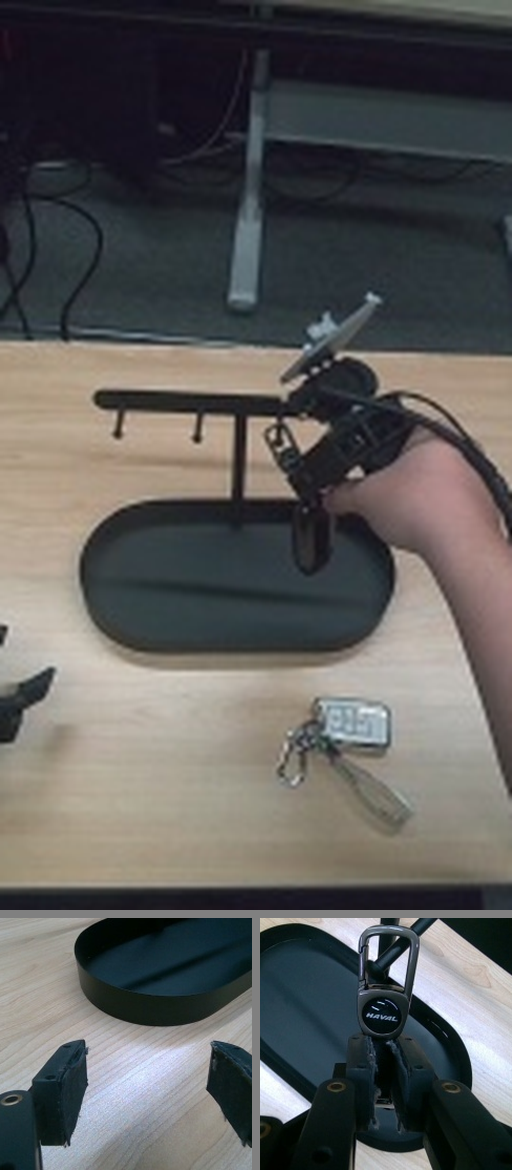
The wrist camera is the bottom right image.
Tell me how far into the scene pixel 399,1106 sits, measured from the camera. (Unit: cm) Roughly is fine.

9

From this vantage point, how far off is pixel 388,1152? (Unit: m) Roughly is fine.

0.26

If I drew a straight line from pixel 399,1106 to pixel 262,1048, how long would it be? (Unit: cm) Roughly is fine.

22

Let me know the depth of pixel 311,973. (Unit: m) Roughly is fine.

0.26

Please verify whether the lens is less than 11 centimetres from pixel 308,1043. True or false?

false

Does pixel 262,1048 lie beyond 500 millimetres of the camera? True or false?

false

